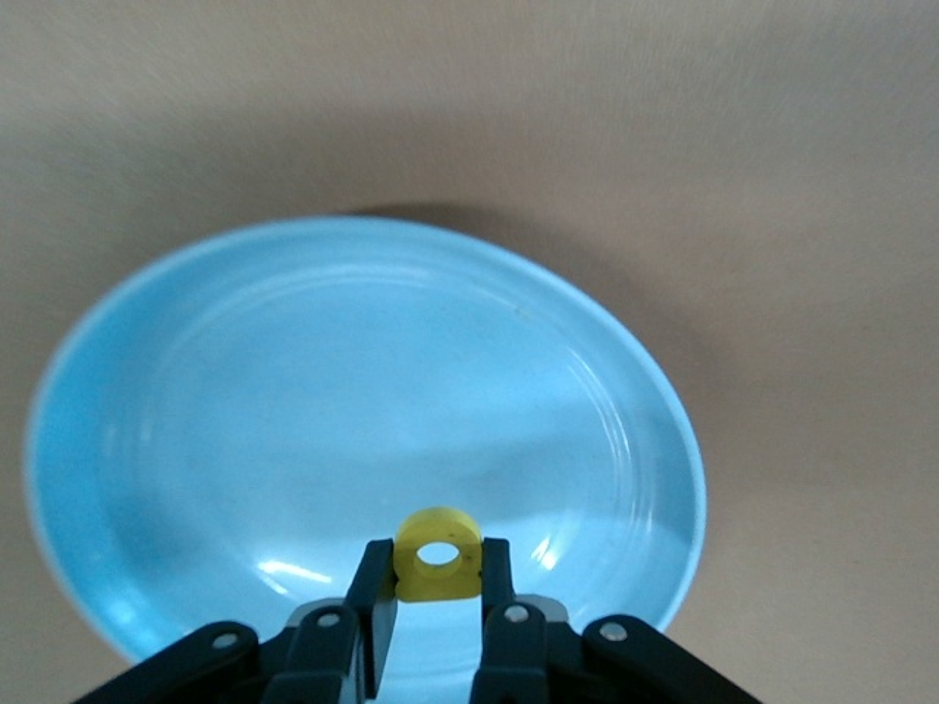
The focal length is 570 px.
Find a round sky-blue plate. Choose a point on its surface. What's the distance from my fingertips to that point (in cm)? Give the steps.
Where the fingertips would meet: at (438, 573), depth ≈ 16.4 cm
Round sky-blue plate: at (176, 440), depth ≈ 18.0 cm
Forward = object depth - fingertip depth = 18.0 - 16.4 = 1.6 cm
Right of the fingertips ≈ -8.4 cm
Down from the fingertips ≈ -3.6 cm
Total distance = √(forward² + right² + down²) = √(1.6² + (-8.4)² + (-3.6)²) = 9.3 cm
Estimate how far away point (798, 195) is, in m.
0.147
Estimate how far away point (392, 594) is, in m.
0.152
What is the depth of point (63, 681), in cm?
23.2
